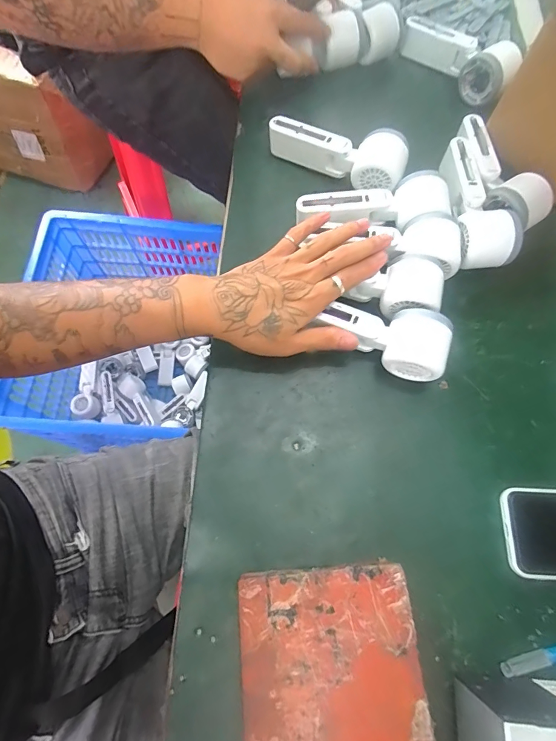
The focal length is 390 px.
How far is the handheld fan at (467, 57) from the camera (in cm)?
53.0
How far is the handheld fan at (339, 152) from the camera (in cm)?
46.0
